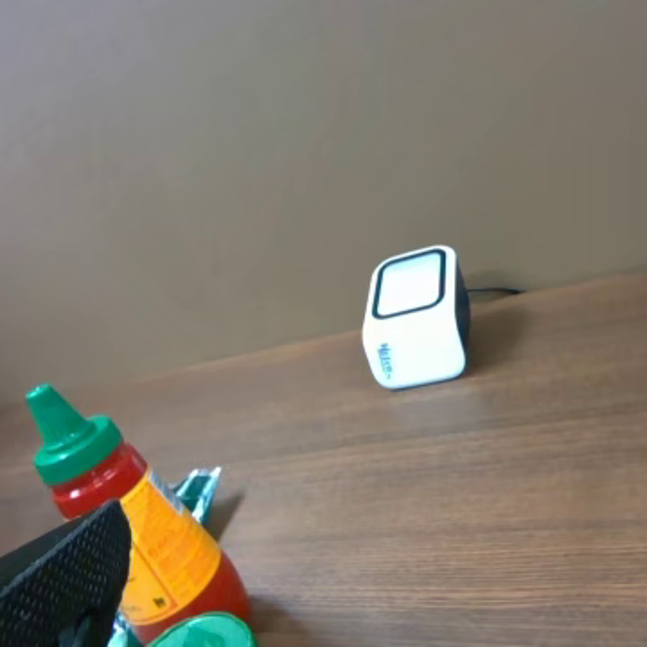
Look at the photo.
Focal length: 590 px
If I pad the canvas so the green lid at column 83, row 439 ends up centred, which side needs no padding, right or left?
Answer:
right
Using top-left origin pixel coordinates, which of the green lid or the bottle at column 184, row 583 has the maximum vertical coordinate?
Answer:
the bottle
From the point of view of a person staring straight into this camera, is the green lid toward their left or right?
Answer:
right
Are both of these false from the camera's view: 'the bottle at column 184, row 583 is left of the gripper' and 'the gripper is right of the bottle at column 184, row 583'?
Answer:
no
